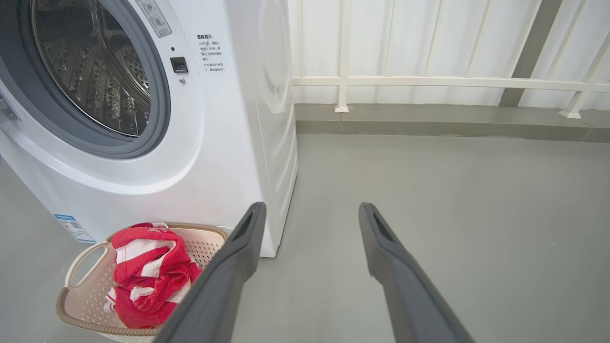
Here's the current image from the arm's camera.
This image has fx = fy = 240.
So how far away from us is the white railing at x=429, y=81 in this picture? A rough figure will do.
It's roughly 116 cm from the lens.

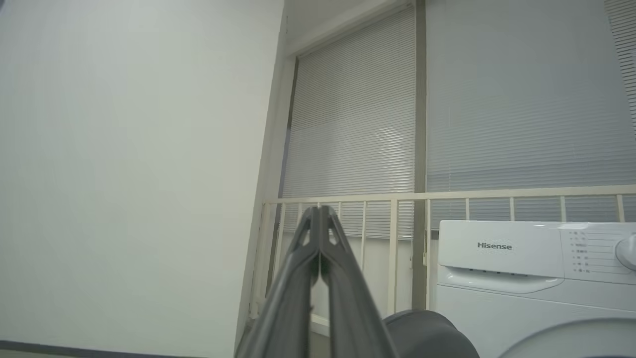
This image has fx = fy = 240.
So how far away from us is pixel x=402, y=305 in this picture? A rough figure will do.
It's roughly 89 cm from the lens.

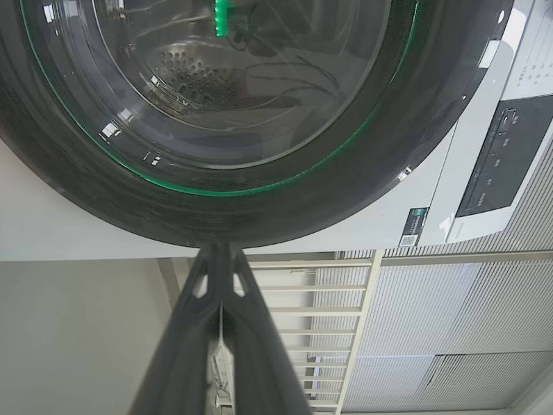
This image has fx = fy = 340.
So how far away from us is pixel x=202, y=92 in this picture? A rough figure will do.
It's roughly 40 cm from the lens.

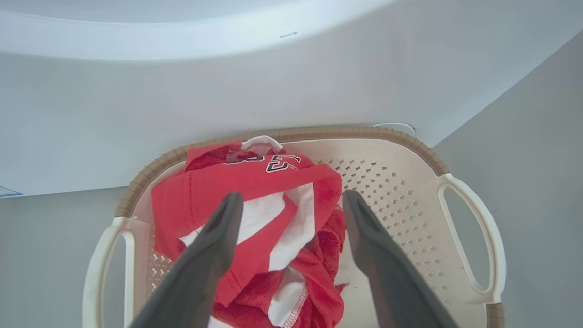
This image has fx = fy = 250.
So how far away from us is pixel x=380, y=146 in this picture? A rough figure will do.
It's roughly 27 cm from the lens.

